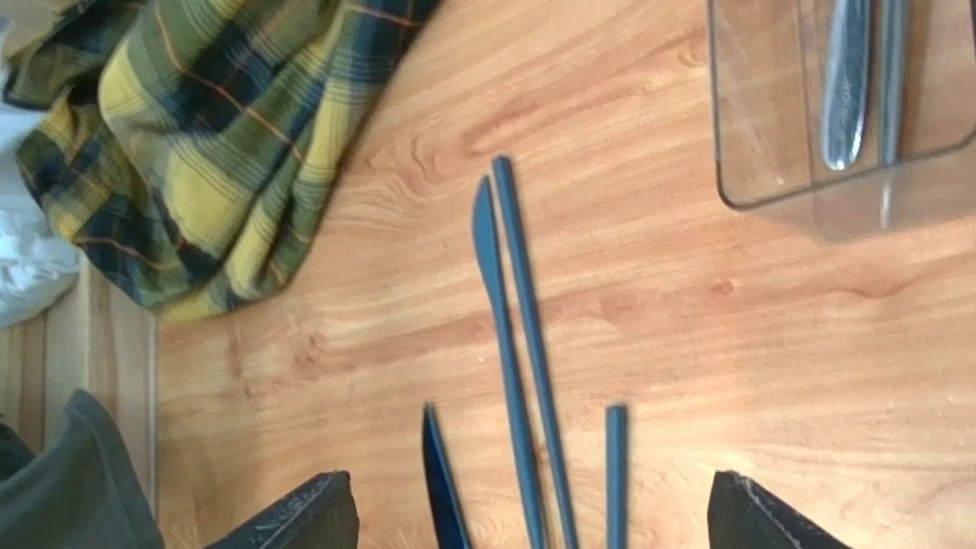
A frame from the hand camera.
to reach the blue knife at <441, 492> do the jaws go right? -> nope
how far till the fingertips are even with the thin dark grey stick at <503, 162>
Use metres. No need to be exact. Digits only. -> 0.27
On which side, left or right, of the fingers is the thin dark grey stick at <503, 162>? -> left
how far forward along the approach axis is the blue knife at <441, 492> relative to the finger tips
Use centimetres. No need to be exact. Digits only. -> 15
